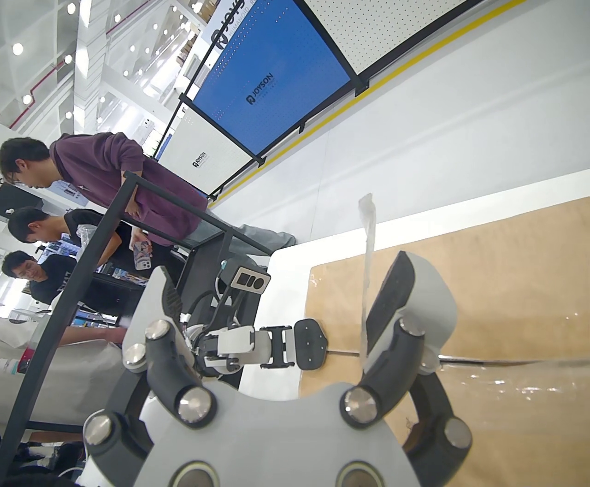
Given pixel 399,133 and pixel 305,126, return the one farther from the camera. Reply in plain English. Pixel 305,126 lies farther out.
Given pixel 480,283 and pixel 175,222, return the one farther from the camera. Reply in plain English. Pixel 175,222 lies farther out.
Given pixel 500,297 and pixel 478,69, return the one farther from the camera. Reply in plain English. Pixel 478,69 lies farther out.
